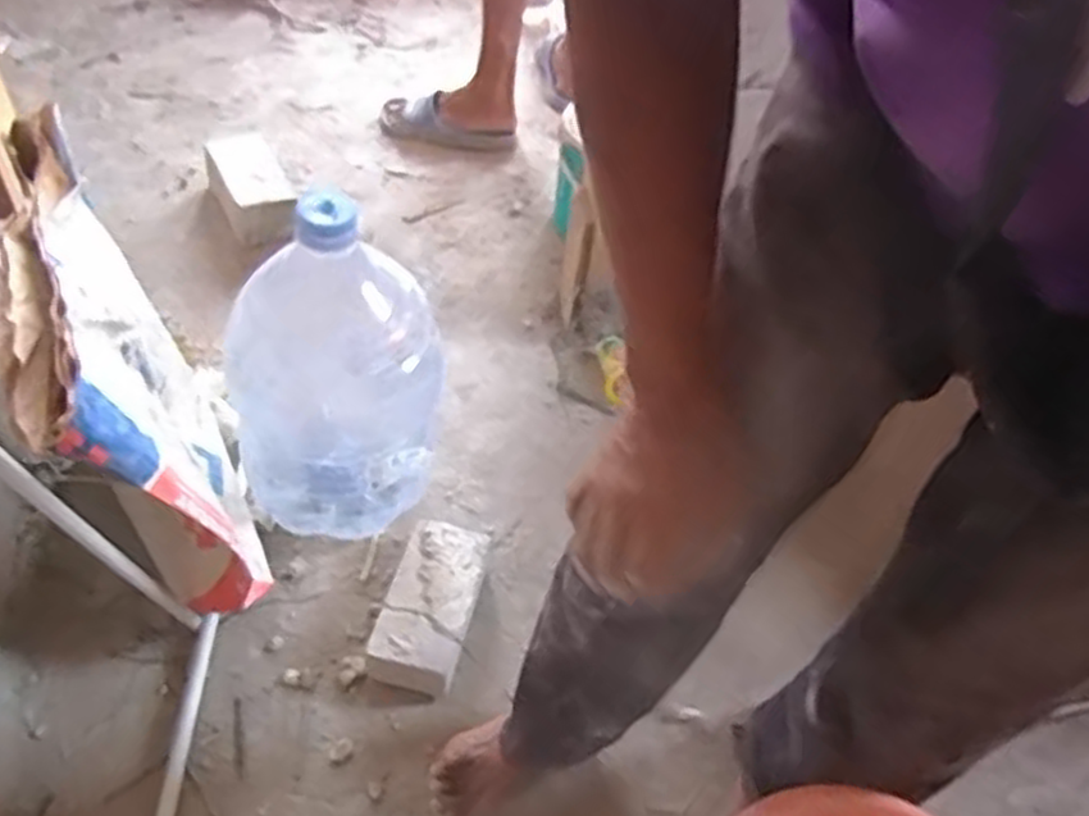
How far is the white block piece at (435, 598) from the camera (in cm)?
109.0
